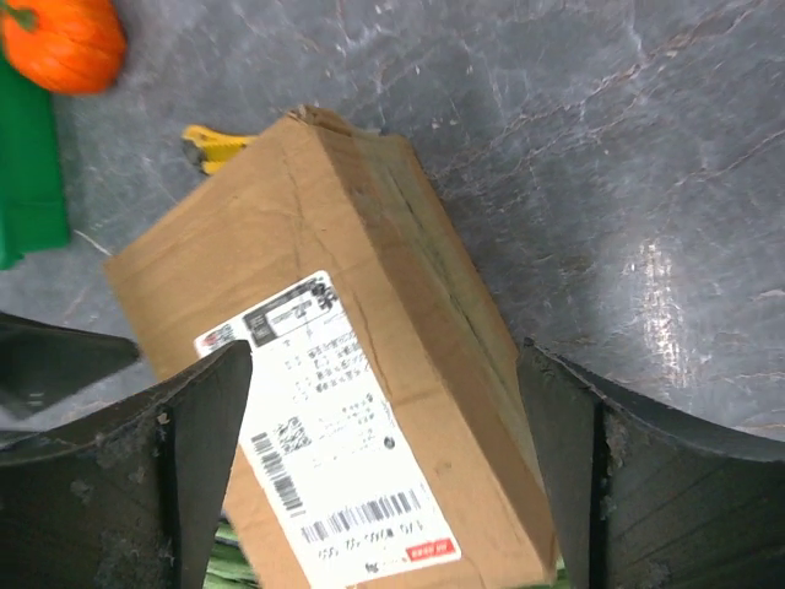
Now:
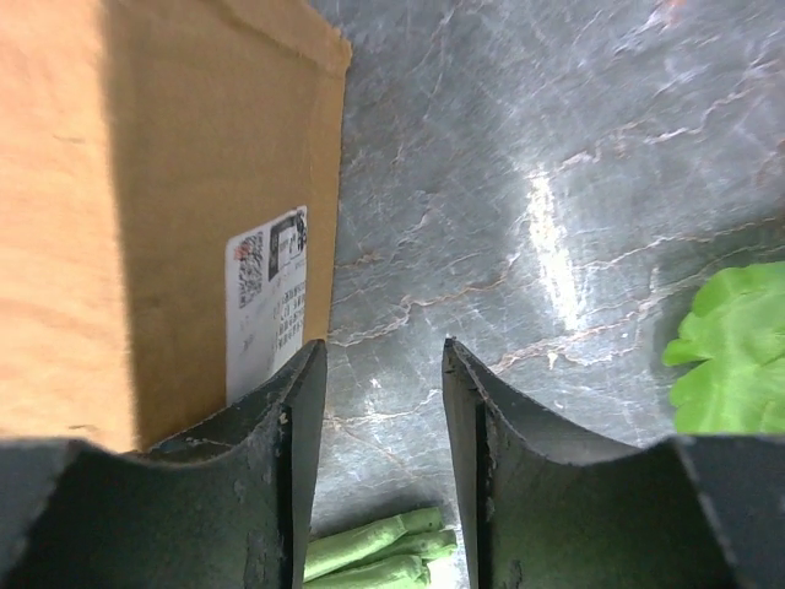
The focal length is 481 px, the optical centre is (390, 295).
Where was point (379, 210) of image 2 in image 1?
[600, 307]
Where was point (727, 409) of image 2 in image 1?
out of view
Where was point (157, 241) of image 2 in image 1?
moved
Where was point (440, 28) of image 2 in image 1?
[674, 188]
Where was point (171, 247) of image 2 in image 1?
moved
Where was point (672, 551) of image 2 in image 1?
on the gripper
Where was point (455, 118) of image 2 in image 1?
[675, 251]
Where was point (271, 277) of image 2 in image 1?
moved
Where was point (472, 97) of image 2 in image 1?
[691, 238]
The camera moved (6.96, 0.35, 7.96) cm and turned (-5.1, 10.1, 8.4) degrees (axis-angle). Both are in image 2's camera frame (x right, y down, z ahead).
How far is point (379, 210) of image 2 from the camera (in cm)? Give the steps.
In image 1: (600, 307)
Lens distortion: small
Corrected for the turn = (600, 307) rotated by (5.1, -10.1, -8.4) degrees = (503, 242)
Shift in x = 503 - 379 = 124 px
Pixels from centre = 503 - 390 = 113 px
Depth = (focal length × move right - pixels from centre × move ahead) / shift = (481 × 6.96 - 113 × 7.96) / 124 = (3347.76 - 899.48) / 124 = 2448.28 / 124 = 19.7 cm
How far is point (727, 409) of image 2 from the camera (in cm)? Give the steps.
In image 1: out of view, so can't triangulate
Estimated depth ≈ 17.3 cm
